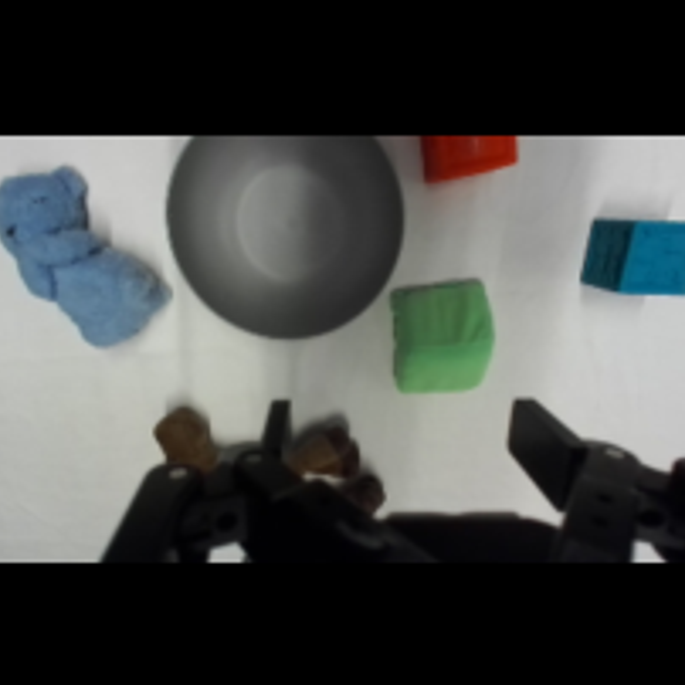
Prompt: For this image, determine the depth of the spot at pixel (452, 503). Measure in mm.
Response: 441 millimeters.

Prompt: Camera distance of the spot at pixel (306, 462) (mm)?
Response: 382 millimeters.

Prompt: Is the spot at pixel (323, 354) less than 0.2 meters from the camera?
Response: No.

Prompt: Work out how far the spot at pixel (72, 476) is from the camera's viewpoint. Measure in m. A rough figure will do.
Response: 0.42 meters.

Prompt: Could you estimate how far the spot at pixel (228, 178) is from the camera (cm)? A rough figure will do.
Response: 33 centimeters.

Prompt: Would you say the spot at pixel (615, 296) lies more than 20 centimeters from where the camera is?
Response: Yes.

